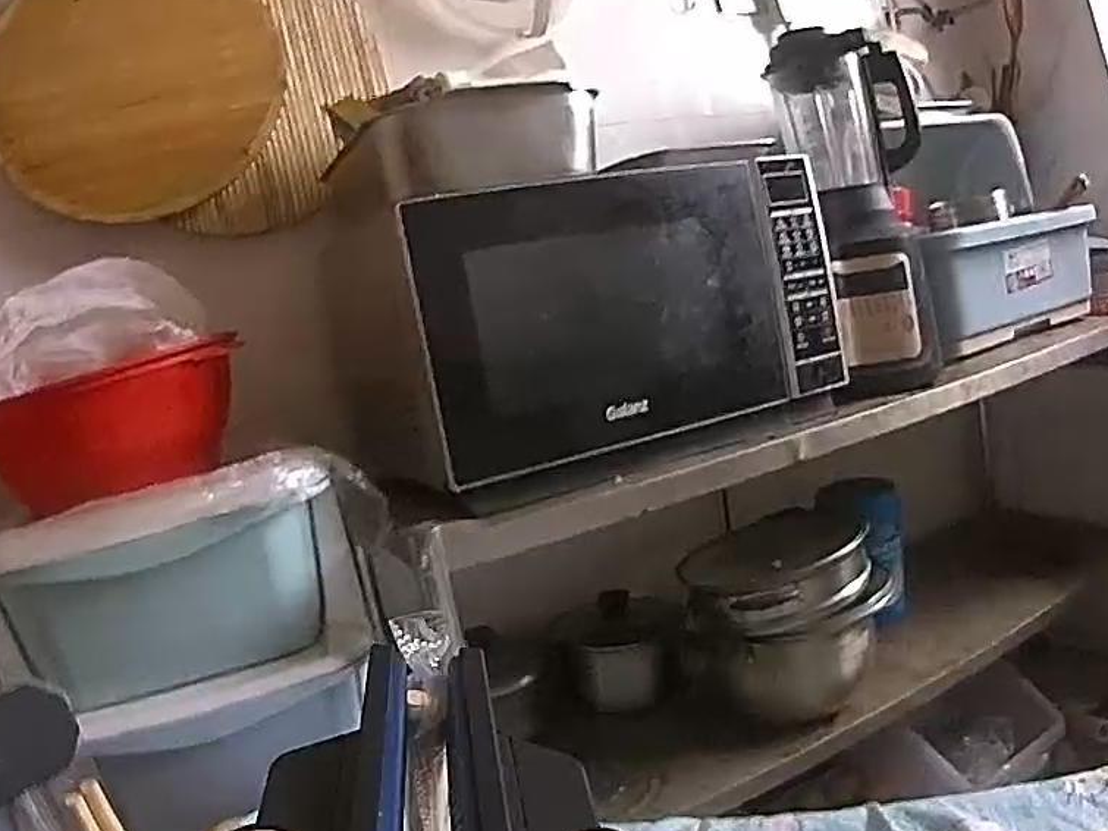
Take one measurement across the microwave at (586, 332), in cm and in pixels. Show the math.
Actual span ≈ 25.5 cm
Edges: (562, 178), (605, 453)
Span in pixels = √((605 − 562)² + (453 − 178)²) = 278 px
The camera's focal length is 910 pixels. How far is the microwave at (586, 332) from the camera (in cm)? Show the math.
Distance = focal length × actual span / span in pixels = 910 × 25.5 / 278 = 83.5 cm
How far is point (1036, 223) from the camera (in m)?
1.017
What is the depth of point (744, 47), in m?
1.244
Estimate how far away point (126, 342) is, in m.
0.780
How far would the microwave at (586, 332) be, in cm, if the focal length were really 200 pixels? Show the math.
Distance = focal length × actual span / span in pixels = 200 × 25.5 / 278 = 18.3 cm
